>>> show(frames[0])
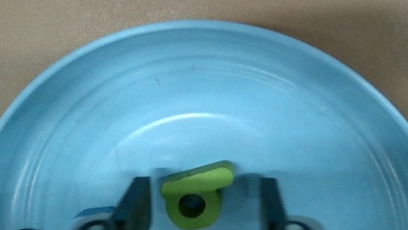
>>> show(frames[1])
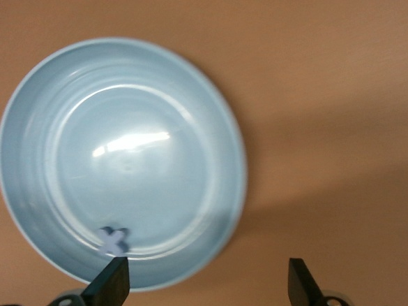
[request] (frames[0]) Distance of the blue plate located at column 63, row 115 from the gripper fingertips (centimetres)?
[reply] 7.5 centimetres
